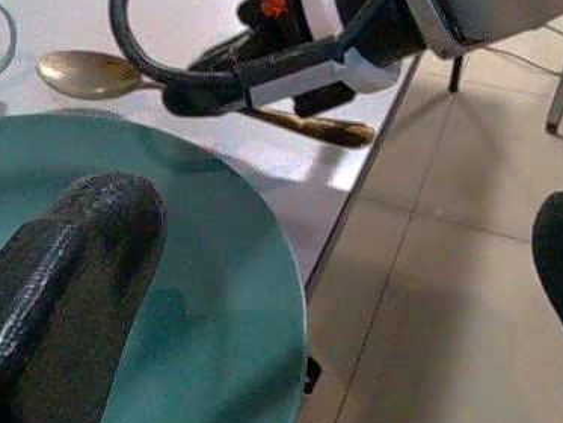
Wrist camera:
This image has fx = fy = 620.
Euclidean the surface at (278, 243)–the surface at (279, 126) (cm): 11.2
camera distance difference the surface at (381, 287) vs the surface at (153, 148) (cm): 76.4
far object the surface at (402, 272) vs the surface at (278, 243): surface at (402, 272)
